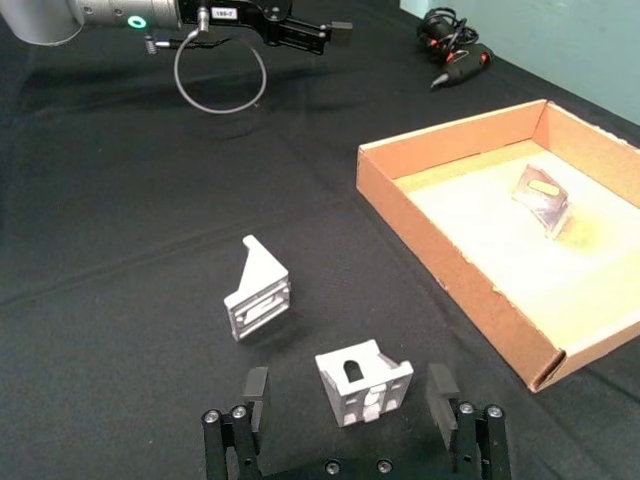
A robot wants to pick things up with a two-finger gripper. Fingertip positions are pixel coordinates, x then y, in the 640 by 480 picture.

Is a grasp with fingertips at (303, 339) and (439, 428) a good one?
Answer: Yes

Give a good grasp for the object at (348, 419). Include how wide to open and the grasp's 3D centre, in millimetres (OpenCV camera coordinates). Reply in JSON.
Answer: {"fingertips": [[304, 392], [410, 359]], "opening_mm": 59, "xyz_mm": [21, 70, 204]}

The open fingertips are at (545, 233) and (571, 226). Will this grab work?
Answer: Yes

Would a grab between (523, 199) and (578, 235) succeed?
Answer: No

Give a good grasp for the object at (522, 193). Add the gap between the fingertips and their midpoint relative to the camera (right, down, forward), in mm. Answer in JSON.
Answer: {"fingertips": [[506, 177], [578, 246]], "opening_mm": 83, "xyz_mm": [170, -25, 302]}

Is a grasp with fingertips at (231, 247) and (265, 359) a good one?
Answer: Yes

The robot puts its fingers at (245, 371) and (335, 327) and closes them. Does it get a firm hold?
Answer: No

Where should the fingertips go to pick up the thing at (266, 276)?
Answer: [[192, 331], [301, 269]]

